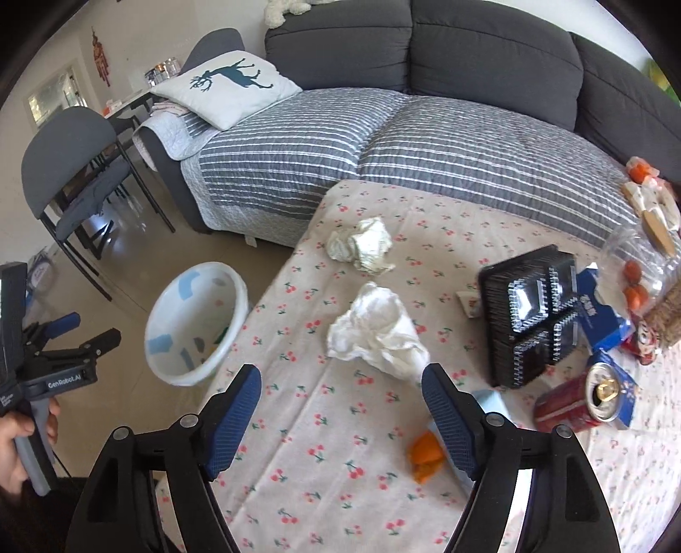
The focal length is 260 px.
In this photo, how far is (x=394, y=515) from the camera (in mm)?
162

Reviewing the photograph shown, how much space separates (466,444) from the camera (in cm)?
6.7

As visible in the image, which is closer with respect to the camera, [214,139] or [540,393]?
[540,393]

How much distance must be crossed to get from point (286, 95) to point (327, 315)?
0.815 m

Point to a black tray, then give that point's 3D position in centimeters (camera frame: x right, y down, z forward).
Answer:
(531,314), at (15.3, 1.2, 17.2)

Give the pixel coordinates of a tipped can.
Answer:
(575, 402)

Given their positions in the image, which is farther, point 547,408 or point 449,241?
point 449,241

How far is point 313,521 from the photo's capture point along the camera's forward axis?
16.5cm

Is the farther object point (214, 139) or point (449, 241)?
point (214, 139)

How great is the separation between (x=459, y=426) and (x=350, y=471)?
0.527 feet

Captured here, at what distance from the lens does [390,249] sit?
321mm

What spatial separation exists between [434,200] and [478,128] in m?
0.273

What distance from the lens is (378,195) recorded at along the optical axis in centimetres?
38.5

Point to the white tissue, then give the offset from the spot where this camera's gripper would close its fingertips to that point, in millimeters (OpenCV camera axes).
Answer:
(379,332), offset (34, -5, 120)

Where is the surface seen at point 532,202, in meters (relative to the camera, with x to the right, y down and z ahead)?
(0.302, -0.155, 0.315)

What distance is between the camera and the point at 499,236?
312mm

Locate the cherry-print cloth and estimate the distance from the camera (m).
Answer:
(298,426), 0.219 m

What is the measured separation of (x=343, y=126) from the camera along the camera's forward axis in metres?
0.459

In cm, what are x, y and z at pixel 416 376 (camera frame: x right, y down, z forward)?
(6.8, 7.0, 22.6)

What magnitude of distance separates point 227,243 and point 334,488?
88.8 cm

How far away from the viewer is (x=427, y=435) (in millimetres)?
187
